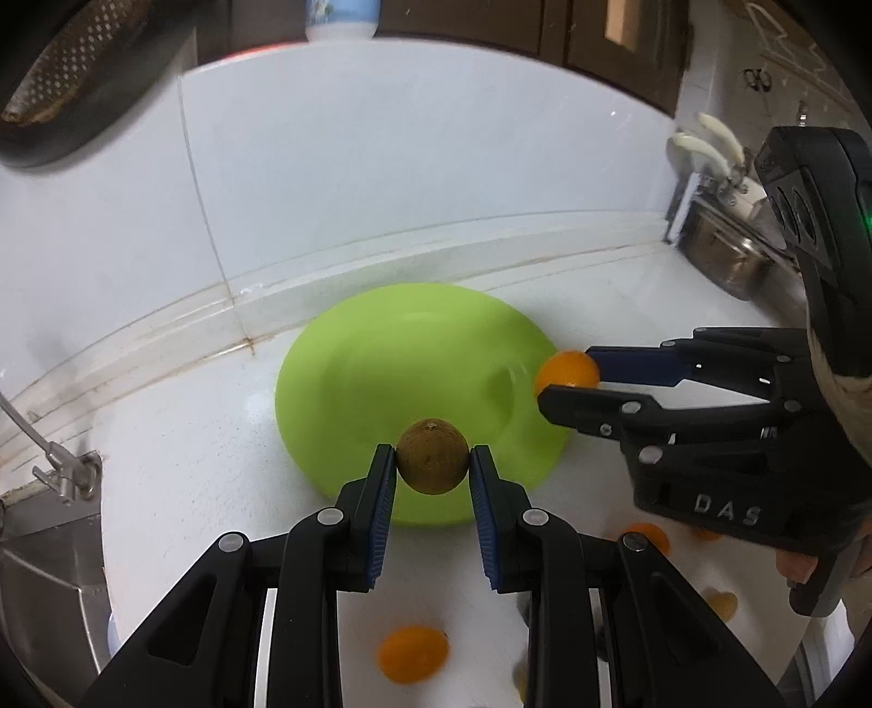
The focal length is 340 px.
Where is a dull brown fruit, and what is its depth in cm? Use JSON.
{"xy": [431, 448], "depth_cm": 11.3}
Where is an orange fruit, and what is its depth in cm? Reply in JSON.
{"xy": [576, 370], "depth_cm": 14.3}
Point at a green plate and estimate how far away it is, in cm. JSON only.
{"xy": [392, 357], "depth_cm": 26.8}
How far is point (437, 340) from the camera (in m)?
0.283
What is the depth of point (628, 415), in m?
0.096
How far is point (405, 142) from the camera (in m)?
0.233
